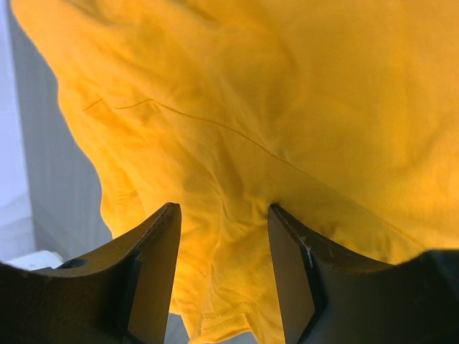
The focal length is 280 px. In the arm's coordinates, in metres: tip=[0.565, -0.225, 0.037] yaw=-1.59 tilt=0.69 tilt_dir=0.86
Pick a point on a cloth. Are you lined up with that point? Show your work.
Cloth: at (224, 109)
Where the gripper would land if lowered straight down: (223, 208)
Gap right in the picture ~ -0.005 m
Gap up in the picture ~ 0.049 m
Picture right, in the arm's axes = (cos(yaw), sin(yaw)) = (cos(-1.59), sin(-1.59)) = (-0.019, -1.000)
Picture up, in the arm's axes = (-sin(yaw), cos(yaw)) = (1.000, -0.019)
Move = gap right * picture right + gap up * picture up = -0.005 * (-0.019, -1.000) + 0.049 * (1.000, -0.019) = (0.049, 0.004) m
New position = tip + move = (0.565, -0.225) + (0.049, 0.004) = (0.614, -0.221) m
Length of the move = sqrt(0.049**2 + 0.004**2) = 0.049 m
Lined up (within 0.02 m)? 0.049 >= 0.02, so no
